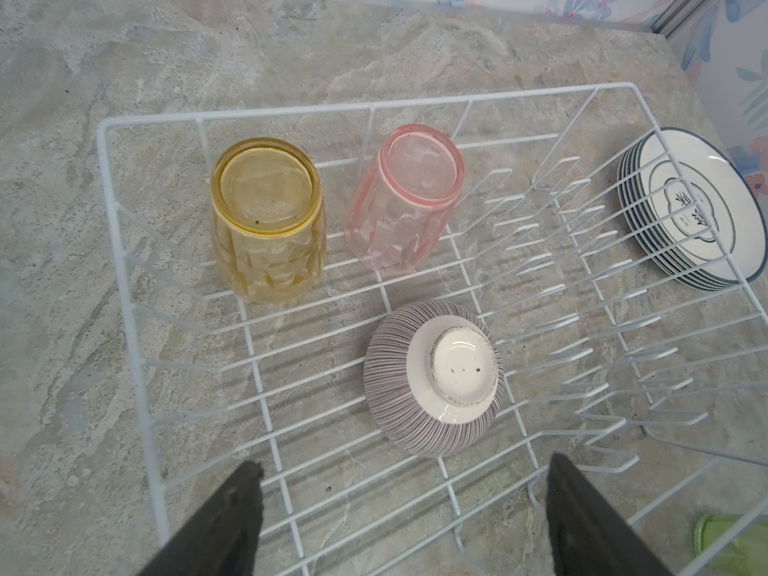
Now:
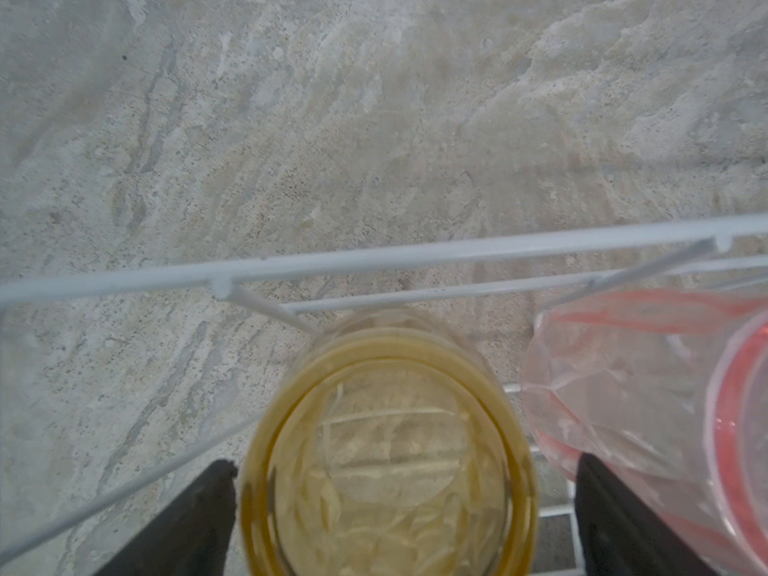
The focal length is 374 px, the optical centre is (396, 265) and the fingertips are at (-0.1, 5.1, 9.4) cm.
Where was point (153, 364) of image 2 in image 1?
[108, 266]
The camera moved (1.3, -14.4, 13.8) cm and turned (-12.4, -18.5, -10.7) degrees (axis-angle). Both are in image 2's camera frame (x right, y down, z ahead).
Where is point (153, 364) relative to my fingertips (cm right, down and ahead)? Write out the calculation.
In image 1: (108, 266)
Lens distortion: small
Corrected for the turn = (108, 266) rotated by (12.4, 18.5, 10.7) degrees = (271, 154)
Parallax in y = 154 - 364 = -210 px
Pixels from centre = 154 - 265 = -111 px
Depth = (focal length × move down - pixels from centre × move ahead) / parallax = (374 × (-14.4) - (-111) × 13.8) / (-210) = (-5385.6 - (-1531.8)) / (-210) = -3853.8 / (-210) = 18.4 cm
Right of the camera ≈ -12.0 cm
Down from the camera ≈ 4.5 cm
Offset = (right, down, depth) - fingertips = (-12.0, 4.5, 18.4) - (-0.1, 5.1, 9.4) = (-11.9, -0.6, 9.0) cm
Would closing now pinch that exact spot? no
